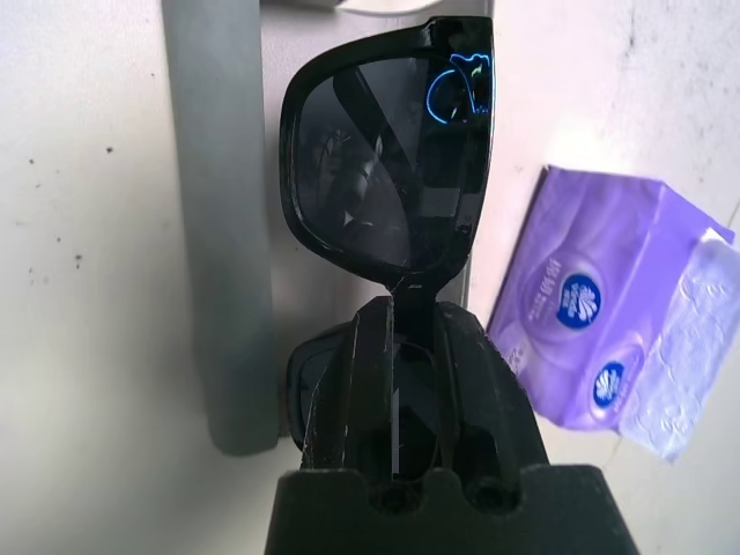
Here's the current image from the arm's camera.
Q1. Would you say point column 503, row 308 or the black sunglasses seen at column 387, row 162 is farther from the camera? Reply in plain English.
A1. Ranking point column 503, row 308 and the black sunglasses seen at column 387, row 162 by depth, the farther comes out as point column 503, row 308.

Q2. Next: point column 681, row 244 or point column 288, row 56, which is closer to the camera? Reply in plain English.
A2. In the depth comparison of point column 681, row 244 and point column 288, row 56, the closer one is point column 288, row 56.

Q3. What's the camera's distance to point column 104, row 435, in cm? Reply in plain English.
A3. The range from the camera to point column 104, row 435 is 16.3 centimeters.

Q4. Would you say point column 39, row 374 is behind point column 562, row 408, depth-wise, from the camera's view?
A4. nope

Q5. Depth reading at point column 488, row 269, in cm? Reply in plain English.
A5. Point column 488, row 269 is at a depth of 24.5 centimeters.

